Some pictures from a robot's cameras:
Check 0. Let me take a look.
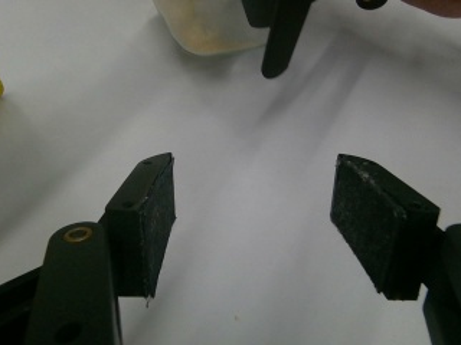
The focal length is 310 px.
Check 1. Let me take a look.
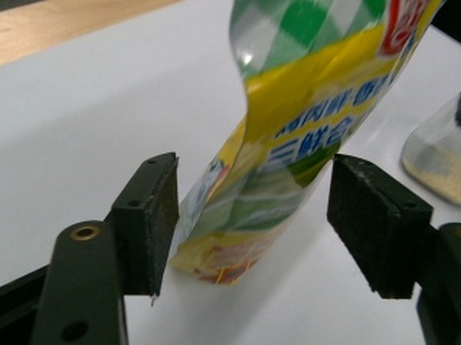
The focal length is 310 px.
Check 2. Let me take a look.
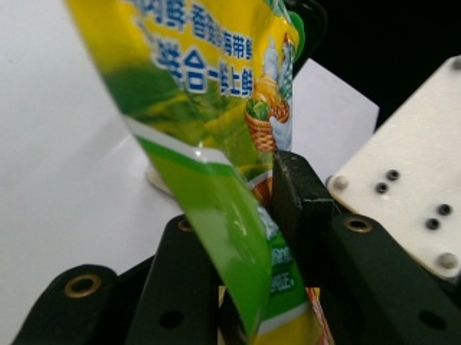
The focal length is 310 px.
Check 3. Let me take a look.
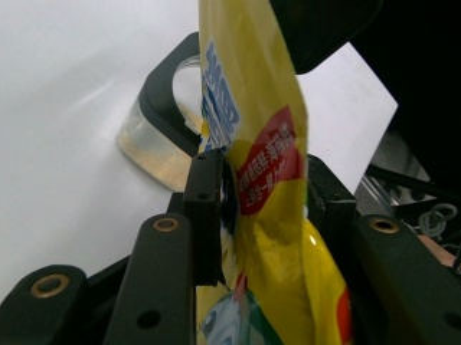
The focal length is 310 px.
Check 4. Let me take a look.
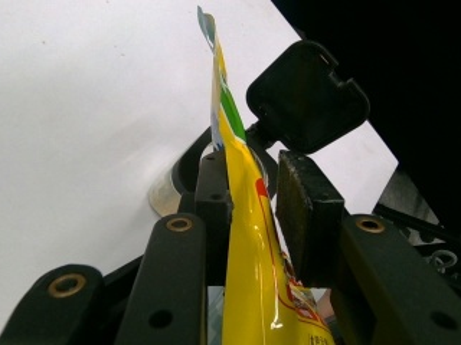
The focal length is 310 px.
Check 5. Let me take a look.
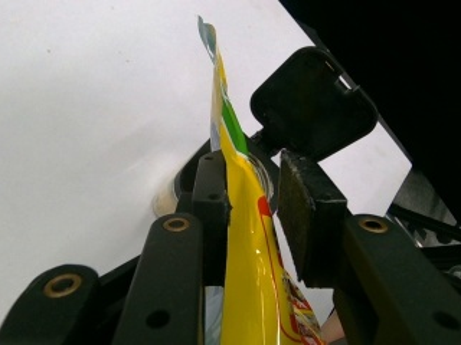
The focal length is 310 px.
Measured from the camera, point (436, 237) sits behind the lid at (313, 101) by one thousand two hundred thirty-two millimetres.
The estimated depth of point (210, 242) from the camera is eighty-one millimetres.
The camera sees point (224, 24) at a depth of three hundred eighty-one millimetres.
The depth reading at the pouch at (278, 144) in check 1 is eighty-four millimetres.
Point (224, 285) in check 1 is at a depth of one hundred ninety-eight millimetres.
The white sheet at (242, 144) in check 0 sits one hundred ninety-two millimetres from the camera.
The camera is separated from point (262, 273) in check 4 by eighty millimetres.
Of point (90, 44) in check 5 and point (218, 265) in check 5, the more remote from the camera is point (90, 44) in check 5.
